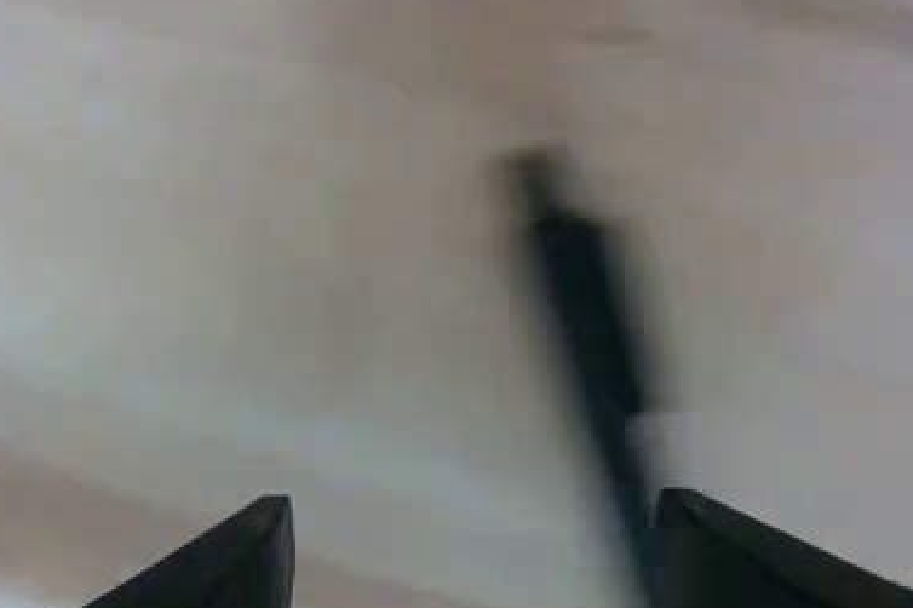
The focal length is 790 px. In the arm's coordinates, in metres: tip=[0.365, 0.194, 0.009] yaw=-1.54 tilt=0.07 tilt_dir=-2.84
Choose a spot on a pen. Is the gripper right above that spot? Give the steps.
Pen: at (589, 362)
Spot straight below the gripper: (463, 475)
Offset right in the image ≈ 0.018 m
Offset up in the image ≈ 0.020 m
Image right, in the arm's axes = (cos(yaw), sin(yaw)) = (cos(-1.54), sin(-1.54)) = (0.031, -1.000)
Image up, in the arm's axes = (-sin(yaw), cos(yaw)) = (1.000, 0.031)
Move = offset right × image right + offset up × image up = 0.018 × (0.031, -1.000) + 0.020 × (1.000, 0.031) = (0.021, -0.017) m
New position = tip + move = (0.365, 0.194) + (0.021, -0.017) = (0.386, 0.177) m
Distance to move = √(0.021² + (-0.017)²) = 0.027 m
Lined up (within 0.02 m)? 0.027 ≥ 0.02, so no
